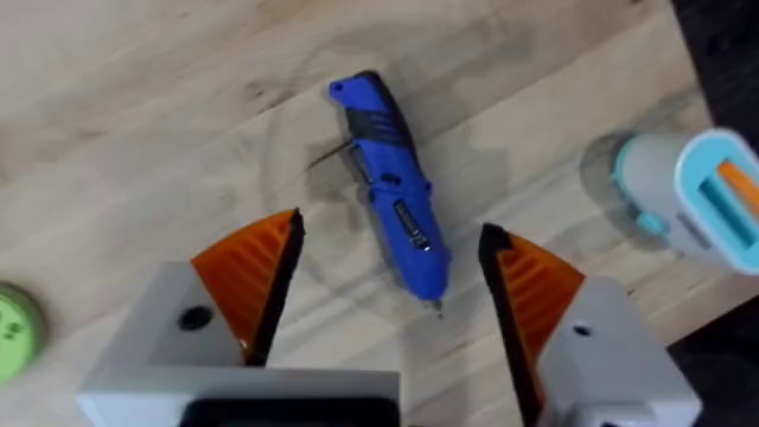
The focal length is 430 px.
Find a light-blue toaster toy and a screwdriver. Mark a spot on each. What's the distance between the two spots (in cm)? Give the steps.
Light-blue toaster toy: at (700, 195), depth ≈ 33.7 cm
Screwdriver: at (391, 203), depth ≈ 36.0 cm
Offset in the image plane ≈ 24.0 cm
Depth offset = 36.0 - 33.7 = 2.3 cm
Distance = sqrt(offset in the image plane^2 + depth offset^2) = sqrt(24.0^2 + 2.3^2) = 24.1 cm
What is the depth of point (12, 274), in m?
0.366
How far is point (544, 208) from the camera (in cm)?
41.9
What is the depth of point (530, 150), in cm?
40.9
